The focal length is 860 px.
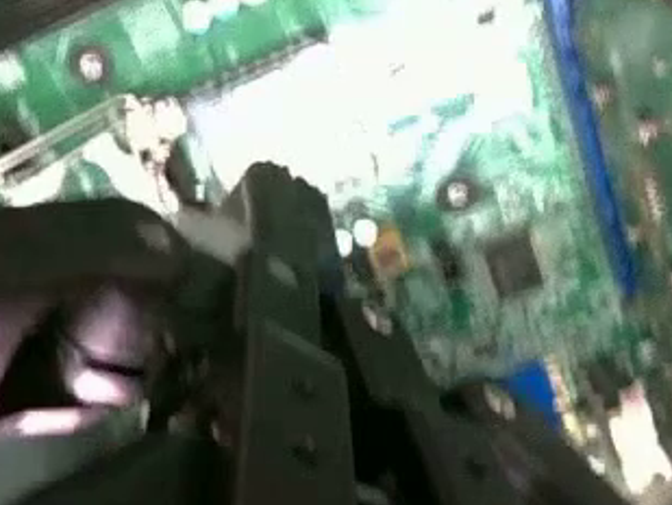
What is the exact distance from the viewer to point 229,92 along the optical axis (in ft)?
0.730

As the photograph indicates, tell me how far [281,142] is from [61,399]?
133 millimetres

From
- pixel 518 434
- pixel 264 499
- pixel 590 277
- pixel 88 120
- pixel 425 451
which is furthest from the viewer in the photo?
pixel 590 277

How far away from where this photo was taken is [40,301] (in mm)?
94

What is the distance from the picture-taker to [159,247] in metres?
0.111

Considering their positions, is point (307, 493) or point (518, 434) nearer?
point (307, 493)

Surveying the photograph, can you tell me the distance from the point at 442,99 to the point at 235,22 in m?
0.058

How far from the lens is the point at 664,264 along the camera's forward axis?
0.221 m

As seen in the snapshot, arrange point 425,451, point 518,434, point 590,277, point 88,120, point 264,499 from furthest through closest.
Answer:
point 590,277
point 88,120
point 518,434
point 425,451
point 264,499

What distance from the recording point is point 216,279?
0.395 ft

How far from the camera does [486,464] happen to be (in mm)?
99

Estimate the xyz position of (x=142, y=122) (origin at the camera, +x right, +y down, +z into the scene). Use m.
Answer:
(-0.051, -0.034, 0.223)

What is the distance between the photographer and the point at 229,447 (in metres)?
0.081

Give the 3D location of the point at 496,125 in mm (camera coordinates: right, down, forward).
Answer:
(42, -34, 240)

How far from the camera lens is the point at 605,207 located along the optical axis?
0.247m

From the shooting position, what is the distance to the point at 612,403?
268mm

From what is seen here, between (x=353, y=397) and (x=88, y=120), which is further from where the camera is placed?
(x=88, y=120)

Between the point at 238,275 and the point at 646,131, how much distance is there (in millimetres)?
111

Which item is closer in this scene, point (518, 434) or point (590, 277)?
point (518, 434)

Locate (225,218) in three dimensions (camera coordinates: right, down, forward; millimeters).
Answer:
(-19, -6, 149)

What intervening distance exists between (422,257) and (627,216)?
0.056m

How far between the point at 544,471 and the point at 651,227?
0.122m

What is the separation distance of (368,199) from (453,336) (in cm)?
5.7
